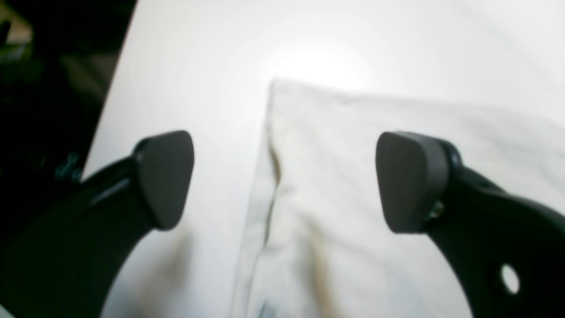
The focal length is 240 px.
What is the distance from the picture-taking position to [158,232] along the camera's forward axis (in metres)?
0.215

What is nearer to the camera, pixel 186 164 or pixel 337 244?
pixel 186 164

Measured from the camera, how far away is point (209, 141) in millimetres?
232

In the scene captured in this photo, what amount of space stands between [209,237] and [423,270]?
194 mm

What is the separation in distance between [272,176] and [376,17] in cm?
20.8

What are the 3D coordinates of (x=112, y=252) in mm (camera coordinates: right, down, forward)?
(-47, 24, 64)

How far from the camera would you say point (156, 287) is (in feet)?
0.676

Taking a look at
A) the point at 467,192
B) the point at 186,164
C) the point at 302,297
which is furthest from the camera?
the point at 302,297

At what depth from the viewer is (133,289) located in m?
0.206

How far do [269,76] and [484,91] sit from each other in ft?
0.739

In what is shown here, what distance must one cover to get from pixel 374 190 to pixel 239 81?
0.171m

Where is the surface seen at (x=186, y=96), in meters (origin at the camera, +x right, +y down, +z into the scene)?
(-0.101, -0.065, 0.241)

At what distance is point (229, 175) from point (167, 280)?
0.105m

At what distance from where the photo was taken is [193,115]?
23.7 cm

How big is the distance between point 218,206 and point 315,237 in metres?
0.093

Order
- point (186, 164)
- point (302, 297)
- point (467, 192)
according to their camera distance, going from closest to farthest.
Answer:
point (467, 192)
point (186, 164)
point (302, 297)

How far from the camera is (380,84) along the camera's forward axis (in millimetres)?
246

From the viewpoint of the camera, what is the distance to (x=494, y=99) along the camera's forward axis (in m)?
0.246

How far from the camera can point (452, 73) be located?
0.250 m

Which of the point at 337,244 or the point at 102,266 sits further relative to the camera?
the point at 337,244

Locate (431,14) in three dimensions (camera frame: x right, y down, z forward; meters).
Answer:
(0.160, -0.163, 0.263)

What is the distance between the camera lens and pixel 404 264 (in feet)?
0.699

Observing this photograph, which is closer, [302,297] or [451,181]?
[451,181]
